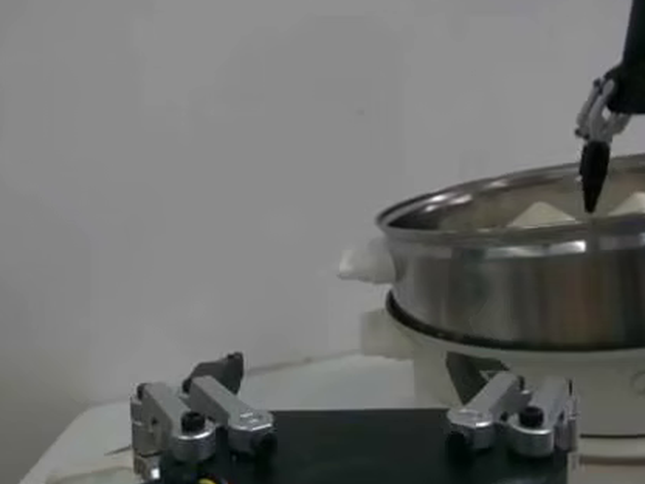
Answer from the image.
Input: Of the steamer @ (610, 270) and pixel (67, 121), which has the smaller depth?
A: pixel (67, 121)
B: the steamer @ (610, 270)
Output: B: the steamer @ (610, 270)
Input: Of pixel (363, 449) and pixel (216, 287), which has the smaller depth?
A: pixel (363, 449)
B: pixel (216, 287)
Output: A: pixel (363, 449)
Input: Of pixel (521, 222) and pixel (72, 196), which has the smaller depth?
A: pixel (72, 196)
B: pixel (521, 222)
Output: B: pixel (521, 222)
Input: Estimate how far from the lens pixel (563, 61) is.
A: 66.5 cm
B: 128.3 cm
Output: A: 66.5 cm
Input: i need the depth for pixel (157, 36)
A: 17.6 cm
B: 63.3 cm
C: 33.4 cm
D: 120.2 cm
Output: B: 63.3 cm
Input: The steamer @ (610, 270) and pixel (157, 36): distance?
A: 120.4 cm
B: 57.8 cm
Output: B: 57.8 cm
